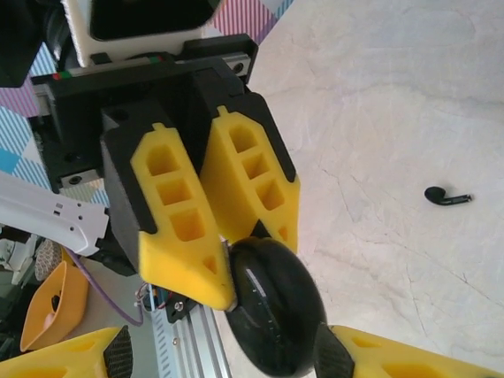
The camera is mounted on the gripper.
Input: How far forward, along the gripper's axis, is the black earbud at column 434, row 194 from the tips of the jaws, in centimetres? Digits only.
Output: 20.2
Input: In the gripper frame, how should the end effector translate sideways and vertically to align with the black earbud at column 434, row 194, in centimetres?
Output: 18.2 right, then 4.2 down
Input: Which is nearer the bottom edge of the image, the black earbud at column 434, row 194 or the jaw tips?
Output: the jaw tips
